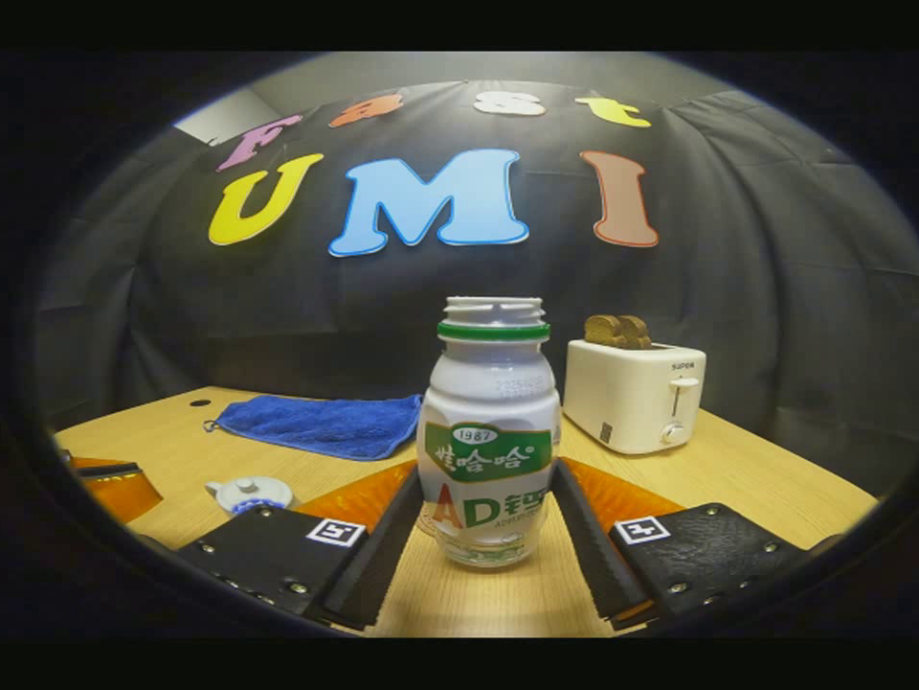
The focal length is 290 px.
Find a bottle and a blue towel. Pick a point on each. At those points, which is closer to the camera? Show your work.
Bottle: pixel (491, 405), depth ≈ 10.3 cm
Blue towel: pixel (359, 437), depth ≈ 37.4 cm
Compare the depths: 10.3 < 37.4
Answer: bottle
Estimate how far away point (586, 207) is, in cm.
43.0
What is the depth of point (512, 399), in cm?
10.3
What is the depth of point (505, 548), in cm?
12.3
